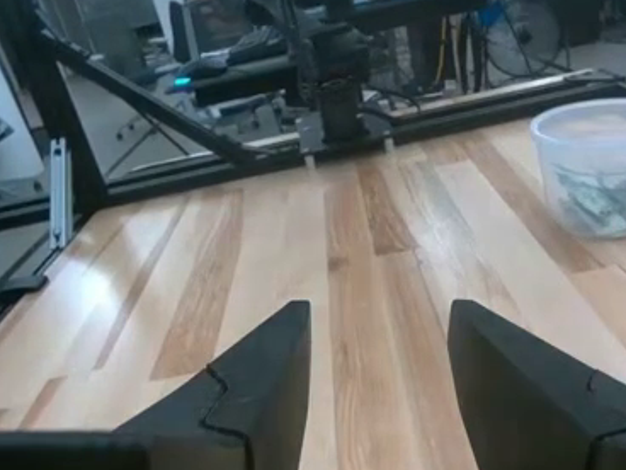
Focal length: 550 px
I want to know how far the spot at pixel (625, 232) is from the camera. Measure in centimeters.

41.8 cm.

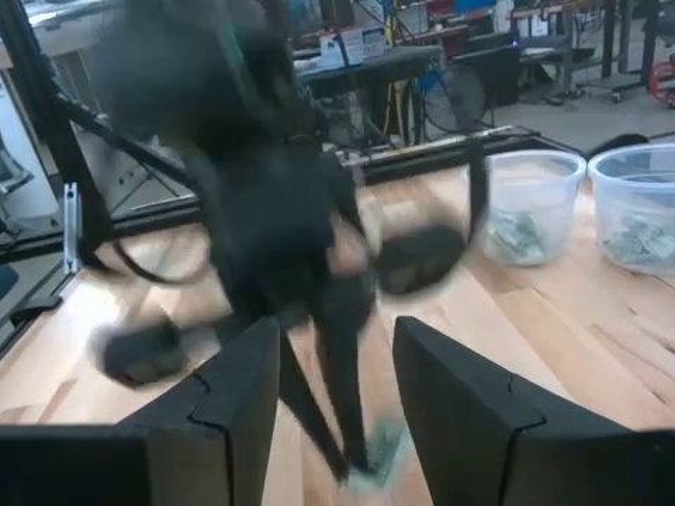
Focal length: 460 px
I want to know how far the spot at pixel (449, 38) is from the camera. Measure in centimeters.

375.2 cm.

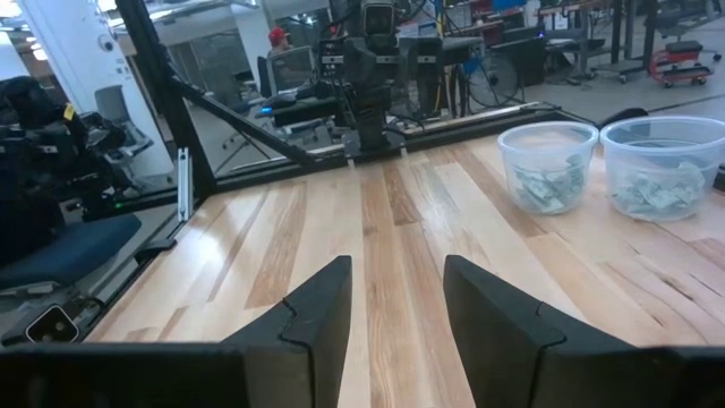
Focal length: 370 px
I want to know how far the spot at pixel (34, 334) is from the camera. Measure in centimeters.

34.7 cm.

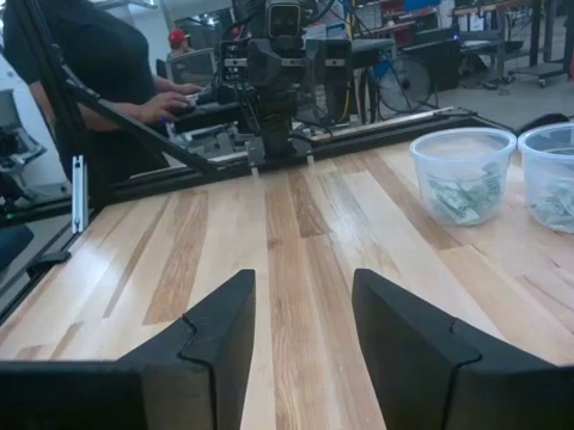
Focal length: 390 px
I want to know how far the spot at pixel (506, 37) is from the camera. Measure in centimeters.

377.4 cm.

